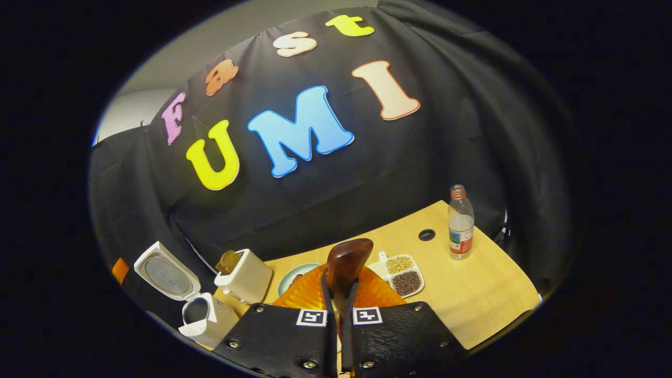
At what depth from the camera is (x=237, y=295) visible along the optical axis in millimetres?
373

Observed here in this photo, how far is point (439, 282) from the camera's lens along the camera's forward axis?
0.911 ft

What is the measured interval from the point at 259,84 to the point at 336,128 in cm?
40.2

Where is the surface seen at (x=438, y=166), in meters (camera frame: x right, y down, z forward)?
(0.390, -0.114, 0.557)

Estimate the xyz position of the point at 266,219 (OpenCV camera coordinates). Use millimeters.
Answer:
(-299, 133, 669)

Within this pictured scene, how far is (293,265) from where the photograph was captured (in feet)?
1.883

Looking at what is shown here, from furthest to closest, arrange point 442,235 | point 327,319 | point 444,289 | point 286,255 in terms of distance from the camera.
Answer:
point 286,255
point 442,235
point 444,289
point 327,319

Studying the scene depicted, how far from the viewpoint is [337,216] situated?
2.124 feet

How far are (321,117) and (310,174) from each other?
23.3 cm

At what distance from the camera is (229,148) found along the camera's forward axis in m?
0.581

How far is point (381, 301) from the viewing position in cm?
7.9

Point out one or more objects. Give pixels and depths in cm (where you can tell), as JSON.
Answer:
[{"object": "wooden table", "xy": [473, 294]}, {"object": "white rice cooker", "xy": [197, 315]}, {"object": "white toaster", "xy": [247, 278], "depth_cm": 42.1}, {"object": "dark wooden spoon", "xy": [346, 261], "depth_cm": 9.4}, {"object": "bottle", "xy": [461, 223], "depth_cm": 25.8}]

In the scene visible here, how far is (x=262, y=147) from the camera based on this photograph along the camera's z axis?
577 mm

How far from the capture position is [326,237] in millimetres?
684

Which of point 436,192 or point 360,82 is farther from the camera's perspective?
point 436,192

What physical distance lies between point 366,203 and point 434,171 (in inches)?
11.97

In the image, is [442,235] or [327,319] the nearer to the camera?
[327,319]

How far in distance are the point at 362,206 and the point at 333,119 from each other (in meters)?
0.375
